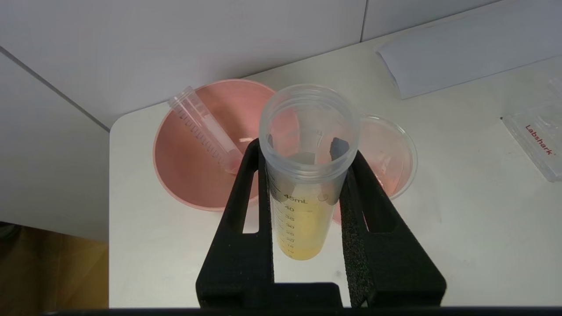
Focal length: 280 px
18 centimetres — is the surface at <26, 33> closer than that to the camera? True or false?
False.

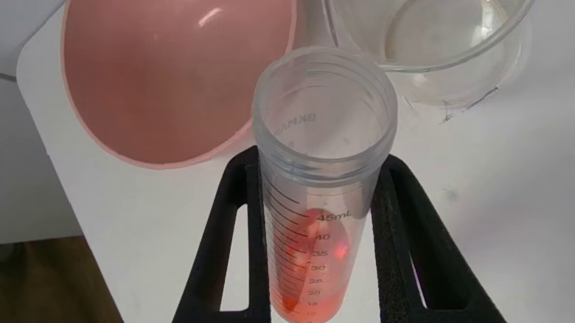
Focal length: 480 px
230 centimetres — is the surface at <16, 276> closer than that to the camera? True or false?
True.

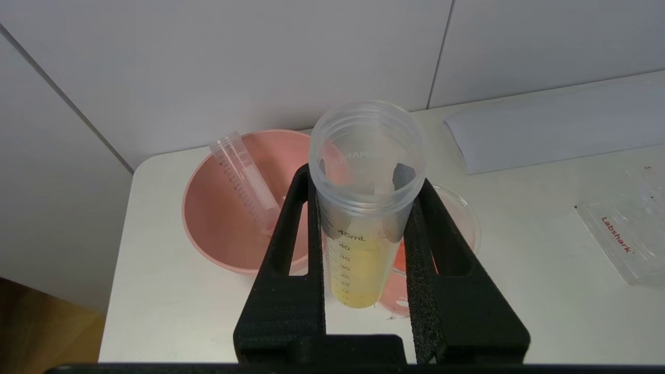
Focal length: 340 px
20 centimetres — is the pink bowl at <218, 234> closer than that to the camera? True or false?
False.

